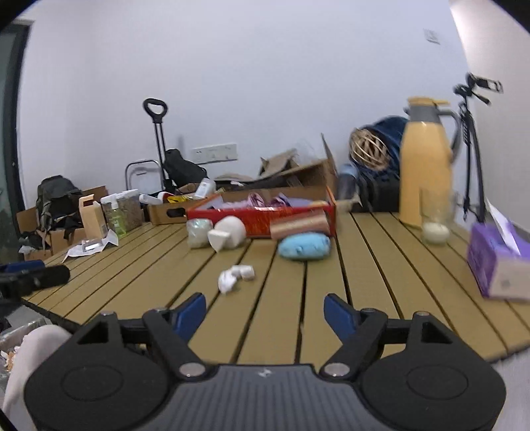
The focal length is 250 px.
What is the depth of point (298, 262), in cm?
40.8
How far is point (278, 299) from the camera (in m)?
0.310
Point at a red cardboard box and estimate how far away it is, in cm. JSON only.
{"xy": [256, 219], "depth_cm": 50.6}
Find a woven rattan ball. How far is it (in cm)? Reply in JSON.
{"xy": [368, 150], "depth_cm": 94.4}
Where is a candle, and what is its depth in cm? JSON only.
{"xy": [435, 232], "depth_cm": 39.5}
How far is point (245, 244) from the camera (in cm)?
50.2
